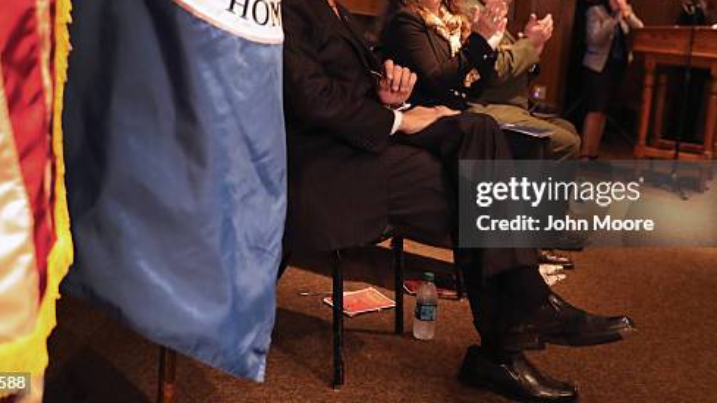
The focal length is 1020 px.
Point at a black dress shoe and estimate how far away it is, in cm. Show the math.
Position in the image: (565, 327)
Edges: (506, 330), (634, 326)
Size in pixels = √((634 − 506)² + (330 − 326)²) = 128 px
Actual size ≈ 32.3 cm
Depth = focal length × actual size ÷ size in pixels = 1020 × 32.3 ÷ 128 = 257.4 cm
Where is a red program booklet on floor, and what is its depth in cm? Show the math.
Position in the image: (364, 301)
Edges: (323, 302), (393, 301)
Size in pixels = √((393 − 323)² + (302 − 301)²) = 70 px
Actual size ≈ 21.3 cm
Depth = focal length × actual size ÷ size in pixels = 1020 × 21.3 ÷ 70 = 310.4 cm
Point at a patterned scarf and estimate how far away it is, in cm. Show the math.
Position in the image: (447, 31)
Edges: (414, 0), (480, 78)
Size in pixels = √((480 − 414)² + (78 − 0)²) = 102 px
Actual size ≈ 34.8 cm
Depth = focal length × actual size ÷ size in pixels = 1020 × 34.8 ÷ 102 = 348.0 cm
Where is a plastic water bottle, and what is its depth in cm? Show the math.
Position in the image: (425, 309)
Edges: (423, 339), (428, 273)
Size in pixels = √((428 − 423)² + (339 − 273)²) = 66 px
Actual size ≈ 18.4 cm
Depth = focal length × actual size ÷ size in pixels = 1020 × 18.4 ÷ 66 = 284.4 cm
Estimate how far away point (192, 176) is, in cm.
192.5
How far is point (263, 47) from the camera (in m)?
1.977
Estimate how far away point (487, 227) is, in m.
2.523
